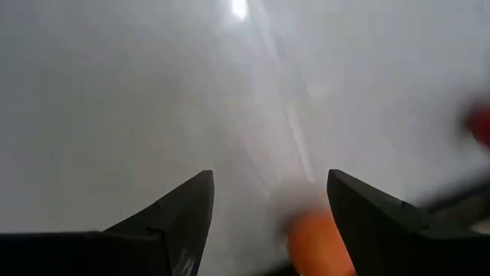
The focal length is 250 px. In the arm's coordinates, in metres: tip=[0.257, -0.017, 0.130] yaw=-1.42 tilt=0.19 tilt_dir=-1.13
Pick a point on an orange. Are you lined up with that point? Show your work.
Orange: at (321, 241)
Where the gripper would land: (230, 115)
Offset right in the image ≈ 0.088 m
Offset up in the image ≈ -0.129 m
Image right, in the arm's axes = (cos(yaw), sin(yaw)) = (cos(-1.42), sin(-1.42)) = (0.150, -0.989)
Image up, in the arm's axes = (-sin(yaw), cos(yaw)) = (0.989, 0.150)
Move = offset right * image right + offset up * image up = 0.088 * (0.150, -0.989) + (-0.129) * (0.989, 0.150) = (-0.114, -0.106) m
New position = tip + move = (0.257, -0.017) + (-0.114, -0.106) = (0.143, -0.123) m
Length of the move = sqrt((-0.114)^2 + (-0.106)^2) = 0.156 m
Lined up (within 0.02 m)? 0.156 >= 0.02, so no
